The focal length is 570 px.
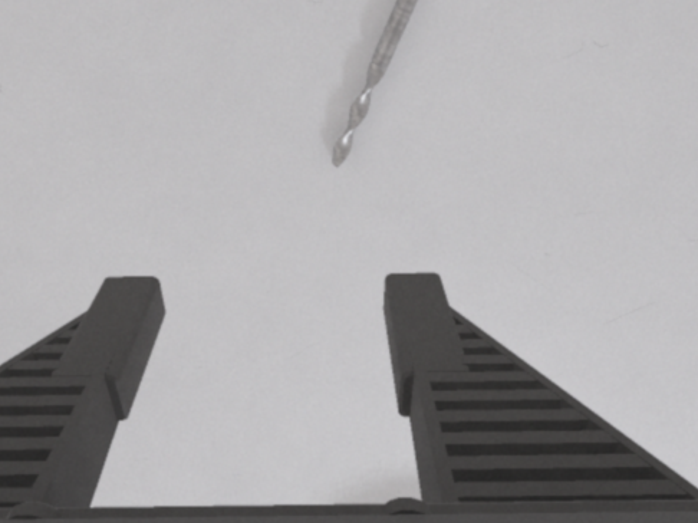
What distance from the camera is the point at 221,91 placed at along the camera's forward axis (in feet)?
0.52

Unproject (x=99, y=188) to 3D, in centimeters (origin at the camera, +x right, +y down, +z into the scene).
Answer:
(-7.7, -2.2, 17.2)

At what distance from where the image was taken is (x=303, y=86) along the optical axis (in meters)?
0.16

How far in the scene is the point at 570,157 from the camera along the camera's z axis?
0.18 m

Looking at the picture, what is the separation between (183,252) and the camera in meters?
0.19

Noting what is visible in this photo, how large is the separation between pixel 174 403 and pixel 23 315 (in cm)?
6.4

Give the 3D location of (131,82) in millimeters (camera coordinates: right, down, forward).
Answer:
(-61, -50, 155)

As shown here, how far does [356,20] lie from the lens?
0.15m

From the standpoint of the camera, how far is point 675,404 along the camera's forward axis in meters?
0.24

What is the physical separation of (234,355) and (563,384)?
0.417ft

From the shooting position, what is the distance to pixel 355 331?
0.682ft

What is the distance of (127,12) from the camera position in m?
0.14

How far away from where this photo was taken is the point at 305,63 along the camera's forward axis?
0.16 metres

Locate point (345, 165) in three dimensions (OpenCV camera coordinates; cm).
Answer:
(-0.1, -2.9, 17.3)

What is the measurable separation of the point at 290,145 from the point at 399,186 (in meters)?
0.04
